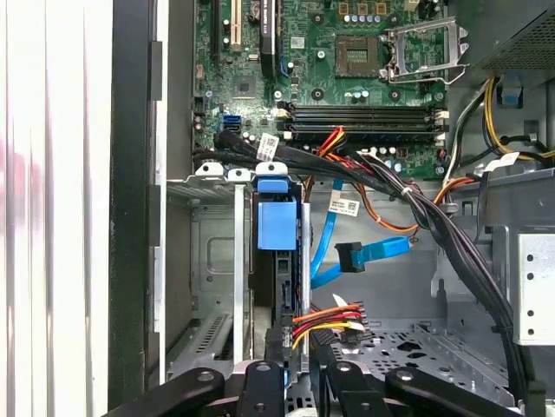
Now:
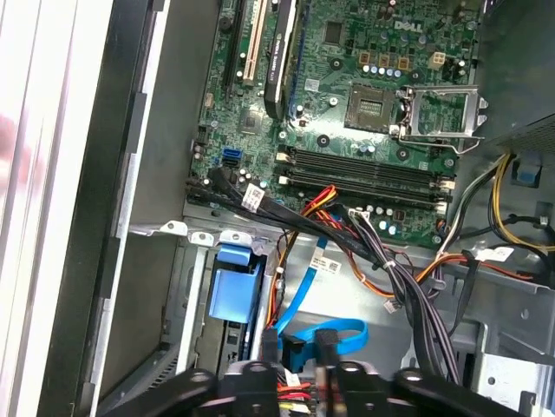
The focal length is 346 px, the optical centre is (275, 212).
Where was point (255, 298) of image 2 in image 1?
[297, 226]
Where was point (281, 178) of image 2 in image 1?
[285, 133]
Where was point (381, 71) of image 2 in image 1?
[362, 19]
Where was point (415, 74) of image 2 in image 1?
[394, 17]
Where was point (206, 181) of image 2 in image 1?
[212, 149]
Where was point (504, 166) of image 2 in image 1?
[490, 90]
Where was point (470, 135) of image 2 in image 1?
[455, 64]
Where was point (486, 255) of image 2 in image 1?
[495, 165]
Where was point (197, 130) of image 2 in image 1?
[194, 102]
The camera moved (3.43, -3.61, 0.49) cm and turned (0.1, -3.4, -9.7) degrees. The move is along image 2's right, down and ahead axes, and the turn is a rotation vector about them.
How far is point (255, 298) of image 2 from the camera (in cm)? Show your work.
Same point in image 1: (297, 226)
Lens distortion: small
Without the rotation = (297, 226) rotated by (-0.1, 3.4, 9.7) degrees = (315, 232)
Shift in y = 232 - 298 = -66 px
Pixels from centre = 232 - 212 = 20 px
Depth = (focal length × move down - pixels from centre × move ahead) / shift = (346 × (-3.61) - 20 × 0.49) / (-66) = (-1249.06 - 9.8) / (-66) = -1258.86 / (-66) = 19.1 cm
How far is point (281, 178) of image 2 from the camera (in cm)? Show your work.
Same point in image 1: (285, 133)
Lens distortion: small
Without the rotation = (285, 133) rotated by (-0.1, 3.4, 9.7) degrees = (319, 138)
Shift in y = 138 - 178 = -40 px
Pixels from centre = 138 - 212 = -74 px
Depth = (focal length × move down - pixels from centre × move ahead) / shift = (346 × (-3.61) - (-74) × 0.49) / (-40) = (-1249.06 - (-36.26)) / (-40) = -1212.8 / (-40) = 30.3 cm
